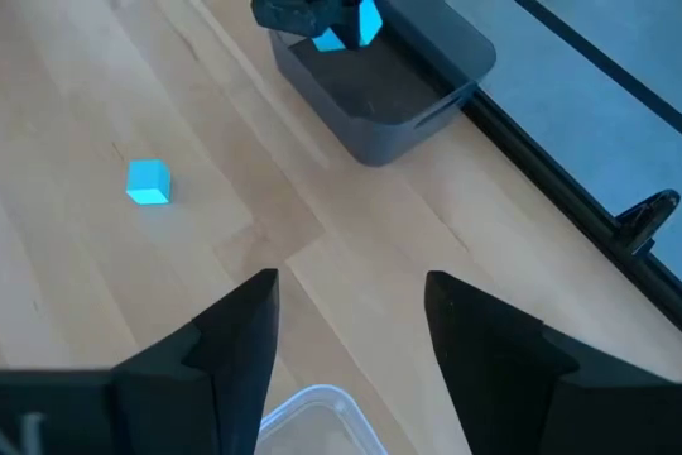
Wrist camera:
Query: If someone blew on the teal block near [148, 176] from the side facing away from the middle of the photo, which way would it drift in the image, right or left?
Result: right
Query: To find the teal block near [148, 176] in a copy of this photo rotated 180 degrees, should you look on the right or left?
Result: right
